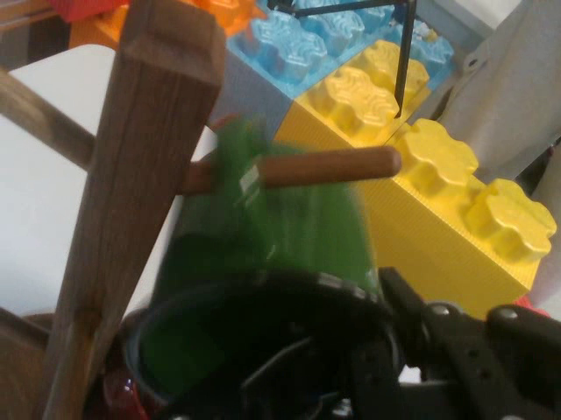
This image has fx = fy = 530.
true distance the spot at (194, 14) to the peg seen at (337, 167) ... 5.4 cm
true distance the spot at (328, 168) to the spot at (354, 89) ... 72.0 cm
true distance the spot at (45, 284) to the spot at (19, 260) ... 2.7 cm
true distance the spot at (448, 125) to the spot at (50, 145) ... 86.7 cm
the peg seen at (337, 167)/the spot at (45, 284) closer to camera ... the peg seen at (337, 167)
